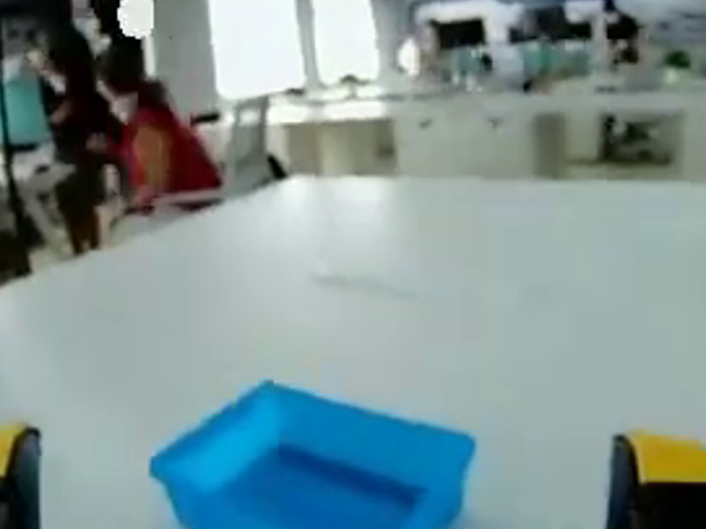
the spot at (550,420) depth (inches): 15.3
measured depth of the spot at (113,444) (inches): 16.1
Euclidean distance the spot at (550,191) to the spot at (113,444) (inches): 31.6
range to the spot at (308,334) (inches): 22.5
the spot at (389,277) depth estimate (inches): 27.1
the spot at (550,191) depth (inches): 36.7
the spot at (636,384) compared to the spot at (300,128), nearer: spot at (636,384)
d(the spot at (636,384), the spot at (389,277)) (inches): 13.8
